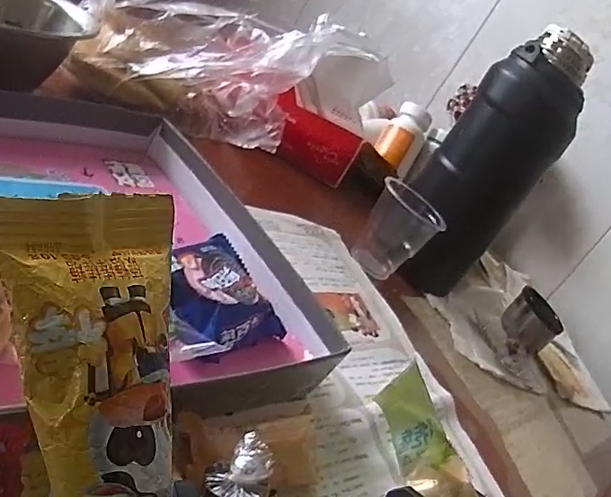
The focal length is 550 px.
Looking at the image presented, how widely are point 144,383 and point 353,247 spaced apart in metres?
0.428

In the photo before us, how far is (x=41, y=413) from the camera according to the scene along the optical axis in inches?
3.11

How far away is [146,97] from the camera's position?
0.469m

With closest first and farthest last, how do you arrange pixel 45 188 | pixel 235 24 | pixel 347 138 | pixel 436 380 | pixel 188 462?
pixel 188 462 < pixel 45 188 < pixel 436 380 < pixel 235 24 < pixel 347 138

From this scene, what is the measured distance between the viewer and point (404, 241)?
1.581ft

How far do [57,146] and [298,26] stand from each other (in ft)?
3.267

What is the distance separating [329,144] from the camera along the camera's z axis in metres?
0.590

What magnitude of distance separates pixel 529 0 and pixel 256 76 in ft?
2.342

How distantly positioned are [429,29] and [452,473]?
3.213 ft

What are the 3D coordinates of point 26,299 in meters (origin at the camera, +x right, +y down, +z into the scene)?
(-0.044, 0.007, 0.079)

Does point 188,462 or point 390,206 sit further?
point 390,206

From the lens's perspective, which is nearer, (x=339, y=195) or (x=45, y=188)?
(x=45, y=188)

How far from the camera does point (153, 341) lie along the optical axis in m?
0.089

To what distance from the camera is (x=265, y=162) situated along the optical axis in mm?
562

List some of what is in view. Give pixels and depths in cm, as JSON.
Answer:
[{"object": "long yellow snack packet", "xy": [101, 358], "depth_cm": 8.3}, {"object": "blue packet", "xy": [223, 295], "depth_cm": 26.1}]

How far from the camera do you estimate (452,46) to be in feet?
3.243

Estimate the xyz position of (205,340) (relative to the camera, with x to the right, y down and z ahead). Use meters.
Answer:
(-0.045, 0.041, 0.245)

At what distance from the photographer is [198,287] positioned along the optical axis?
0.835 ft
